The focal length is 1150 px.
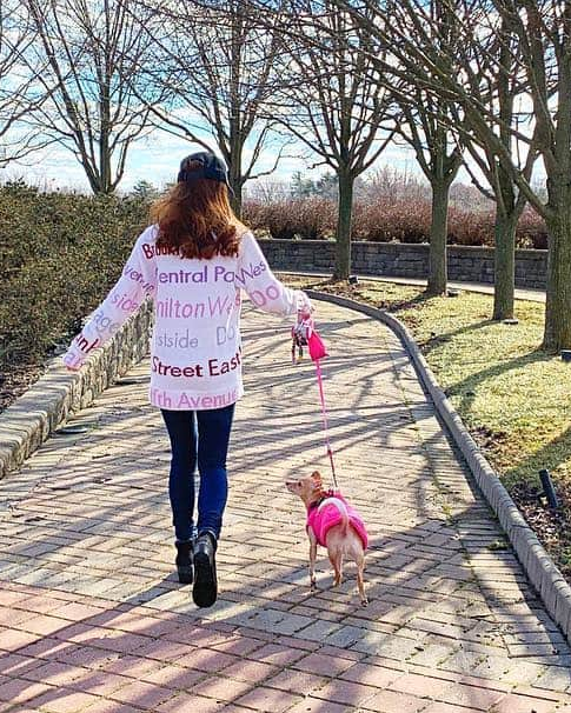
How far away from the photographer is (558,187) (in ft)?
40.2

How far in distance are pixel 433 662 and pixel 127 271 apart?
6.31 ft

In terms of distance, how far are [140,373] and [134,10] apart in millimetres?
10897

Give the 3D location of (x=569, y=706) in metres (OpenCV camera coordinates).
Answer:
(0.88, 1.08, 3.82)

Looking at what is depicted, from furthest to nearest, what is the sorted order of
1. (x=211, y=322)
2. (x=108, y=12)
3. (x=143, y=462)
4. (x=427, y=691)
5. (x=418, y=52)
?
(x=108, y=12)
(x=418, y=52)
(x=143, y=462)
(x=211, y=322)
(x=427, y=691)

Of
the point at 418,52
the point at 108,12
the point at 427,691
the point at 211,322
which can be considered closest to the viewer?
the point at 427,691

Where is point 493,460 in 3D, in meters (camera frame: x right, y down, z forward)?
(1.25, 0.61, 7.11)

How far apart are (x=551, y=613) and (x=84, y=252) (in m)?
8.11

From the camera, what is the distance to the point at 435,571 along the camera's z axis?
519 centimetres

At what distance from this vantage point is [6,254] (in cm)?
1212

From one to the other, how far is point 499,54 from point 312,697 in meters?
8.47

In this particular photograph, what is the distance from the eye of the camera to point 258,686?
387cm

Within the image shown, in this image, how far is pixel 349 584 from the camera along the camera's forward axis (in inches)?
196

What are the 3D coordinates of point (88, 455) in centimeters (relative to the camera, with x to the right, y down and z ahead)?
(-122, 60, 729)

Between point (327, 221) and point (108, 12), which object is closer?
point (108, 12)

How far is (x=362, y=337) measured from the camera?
1468cm

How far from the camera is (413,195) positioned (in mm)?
31483

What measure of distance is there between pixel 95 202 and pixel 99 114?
8.41 meters

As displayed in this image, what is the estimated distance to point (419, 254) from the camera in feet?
87.6

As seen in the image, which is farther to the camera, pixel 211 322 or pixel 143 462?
pixel 143 462

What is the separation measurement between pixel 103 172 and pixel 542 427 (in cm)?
1958

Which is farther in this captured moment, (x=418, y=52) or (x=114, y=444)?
(x=418, y=52)

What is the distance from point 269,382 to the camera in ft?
35.2
